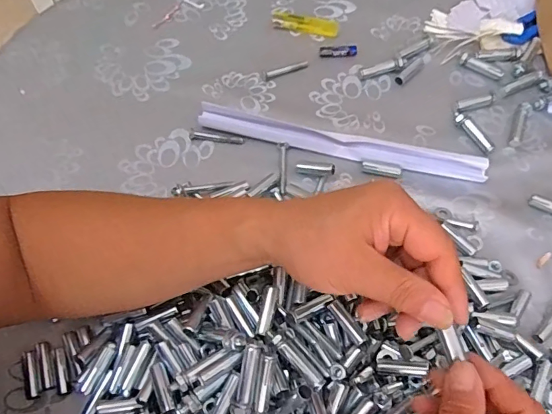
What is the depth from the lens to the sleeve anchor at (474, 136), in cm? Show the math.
Edges: (455, 113), (492, 152)
Physical size parallel to the image plane ≈ 5.6 cm
Apparent size = √((492 - 455)² + (152 - 113)²) = 54 px
Focal length ≈ 440 px
Depth = focal length · physical size / apparent size = 440 · 5.6 / 54 = 45.6 cm
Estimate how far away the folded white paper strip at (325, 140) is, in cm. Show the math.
Edges: (198, 115), (486, 172)
Physical size parallel to the image plane ≈ 29.9 cm
Apparent size = √((486 - 198)² + (172 - 115)²) = 294 px
Depth = focal length · physical size / apparent size = 440 · 29.9 / 294 = 44.7 cm
